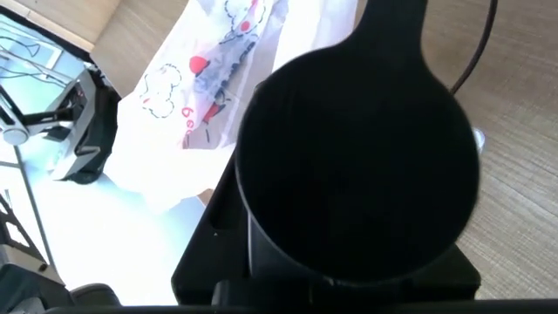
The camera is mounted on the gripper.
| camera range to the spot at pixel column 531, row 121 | 0.222 m |
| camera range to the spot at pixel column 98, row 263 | 1.574 m |
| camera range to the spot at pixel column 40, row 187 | 2.083 m |
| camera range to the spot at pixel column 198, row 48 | 0.397 m |
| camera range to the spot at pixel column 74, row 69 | 2.143 m |
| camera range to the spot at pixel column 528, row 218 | 0.208 m |
